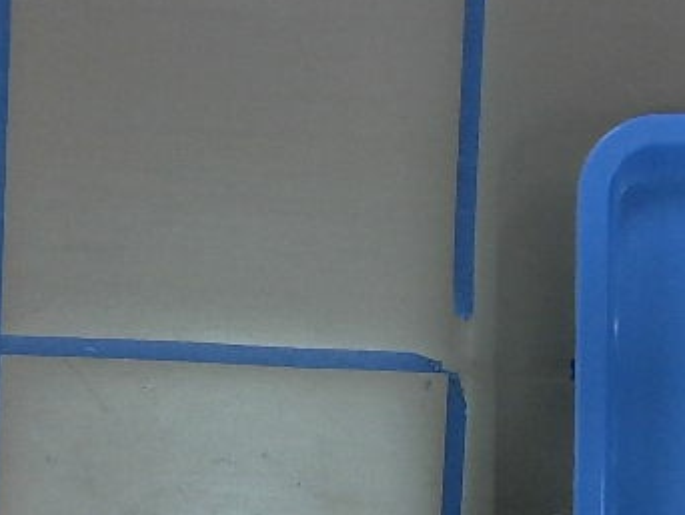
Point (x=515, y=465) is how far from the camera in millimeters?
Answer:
457 millimetres.
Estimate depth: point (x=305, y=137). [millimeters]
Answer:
480 millimetres.
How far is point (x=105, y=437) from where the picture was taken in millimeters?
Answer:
483 millimetres.
